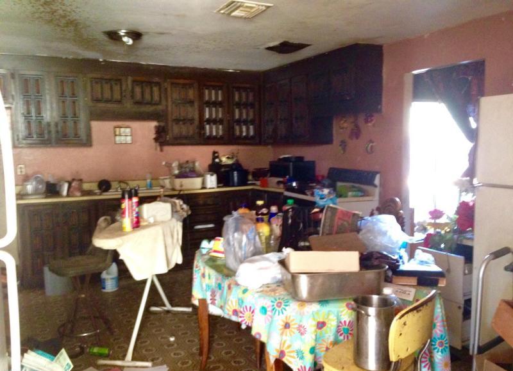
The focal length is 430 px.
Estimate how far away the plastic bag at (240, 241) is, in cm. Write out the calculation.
Opposite edges: (235, 211), (235, 272)
True span ≈ 30.9 cm
Span in pixels = 272 - 211 = 61 px
Depth = focal length * true span / span in pixels = 430 * 30.9 / 61 = 217.8 cm
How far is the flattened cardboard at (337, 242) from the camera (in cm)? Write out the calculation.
Opposite edges: (309, 240), (364, 243)
True span ≈ 25.7 cm
Span in pixels = sqrt((364 - 309)^2 + (243 - 240)^2) = 55 px
Depth = focal length * true span / span in pixels = 430 * 25.7 / 55 = 200.9 cm
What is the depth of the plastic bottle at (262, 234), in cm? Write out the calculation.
Opposite edges: (257, 216), (268, 251)
True span ≈ 20.2 cm
Span in pixels = sqrt((268 - 257)^2 + (251 - 216)^2) = 37 px
Depth = focal length * true span / span in pixels = 430 * 20.2 / 37 = 234.8 cm
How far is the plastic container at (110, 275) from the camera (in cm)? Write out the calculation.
Opposite edges: (112, 262), (113, 291)
True span ≈ 28.9 cm
Span in pixels = sqrt((113 - 112)^2 + (291 - 262)^2) = 29 px
Depth = focal length * true span / span in pixels = 430 * 28.9 / 29 = 428.5 cm
